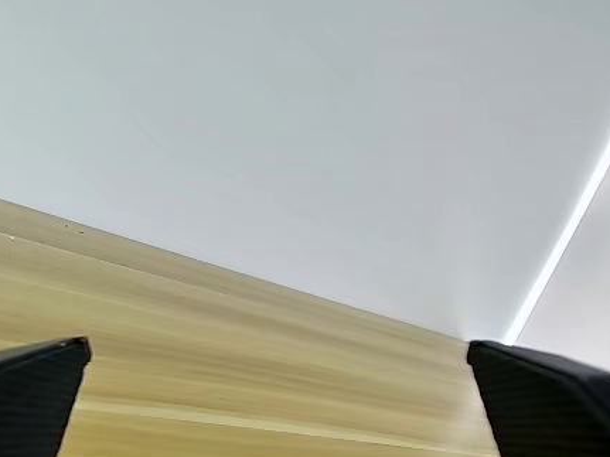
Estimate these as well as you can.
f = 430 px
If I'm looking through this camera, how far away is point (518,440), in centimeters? 7.3 centimetres
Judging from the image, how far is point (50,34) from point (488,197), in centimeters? 72.4 centimetres
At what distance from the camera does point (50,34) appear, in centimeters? 52.5 centimetres
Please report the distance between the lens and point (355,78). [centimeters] 68.0 centimetres
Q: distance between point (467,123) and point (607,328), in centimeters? 47.1 centimetres
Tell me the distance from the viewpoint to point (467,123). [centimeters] 77.4 centimetres
